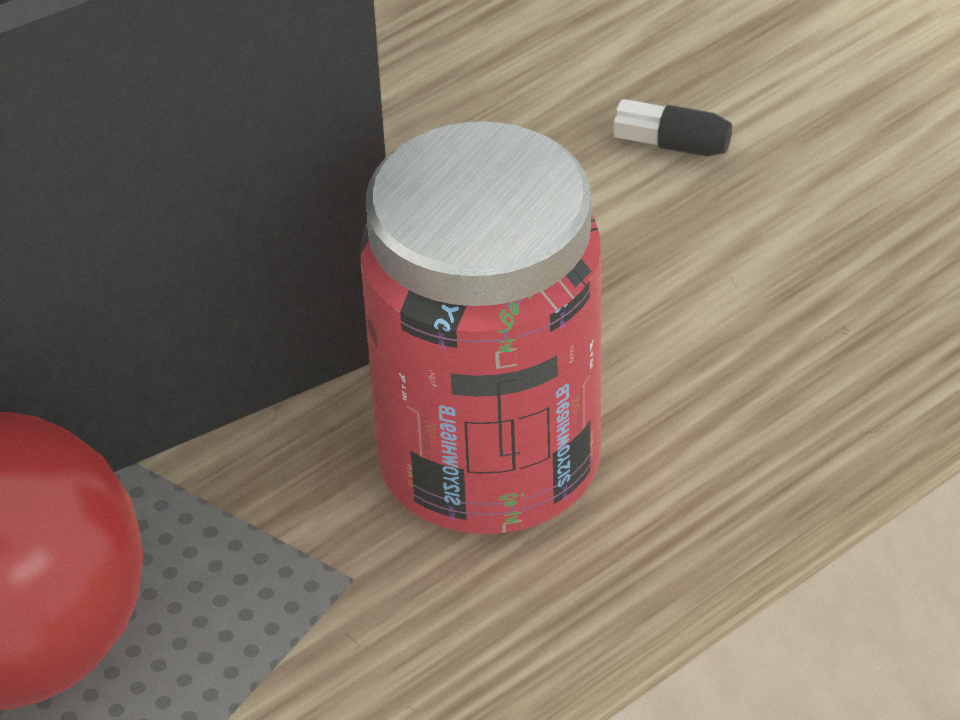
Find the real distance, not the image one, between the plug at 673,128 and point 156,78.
0.226 m
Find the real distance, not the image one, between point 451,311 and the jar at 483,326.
0.009 m
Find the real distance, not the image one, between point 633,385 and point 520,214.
0.120 m
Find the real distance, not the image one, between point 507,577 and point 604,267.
0.128 m
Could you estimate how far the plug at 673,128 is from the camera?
0.915 m
